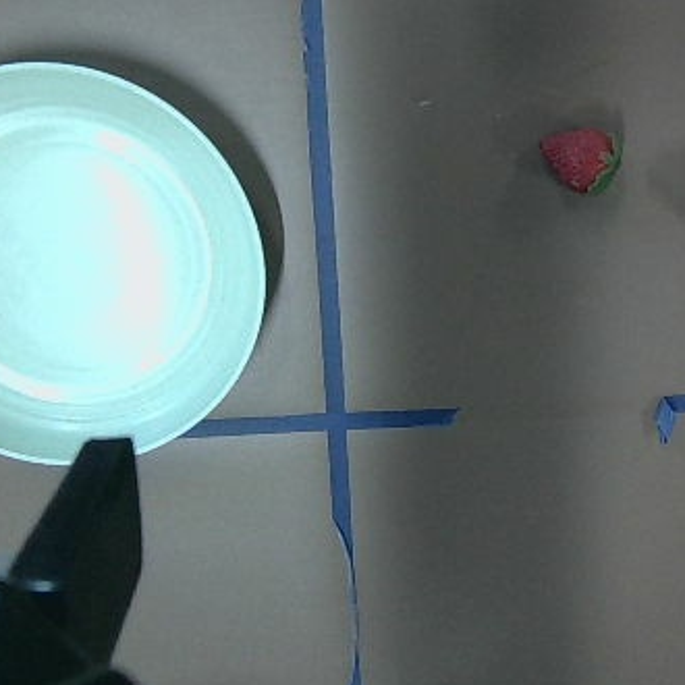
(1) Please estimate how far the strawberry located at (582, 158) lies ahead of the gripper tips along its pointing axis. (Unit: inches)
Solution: Roughly 11.4 inches.
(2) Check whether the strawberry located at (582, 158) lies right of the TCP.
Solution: Yep.
